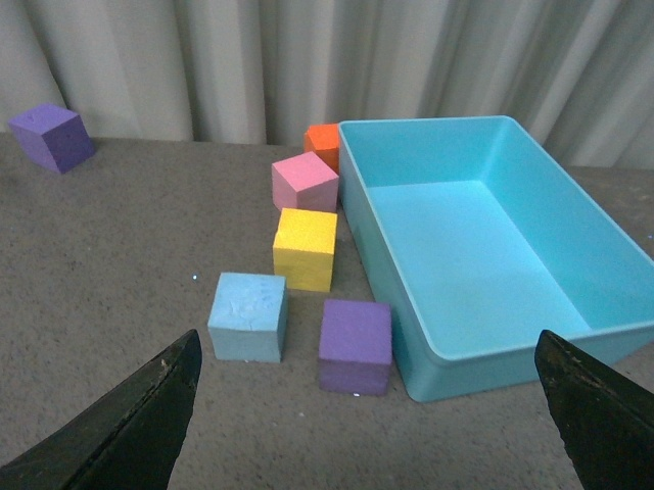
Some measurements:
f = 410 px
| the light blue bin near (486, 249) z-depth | 49 centimetres |
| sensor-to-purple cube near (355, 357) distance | 32 centimetres |
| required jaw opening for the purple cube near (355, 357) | 6 centimetres |
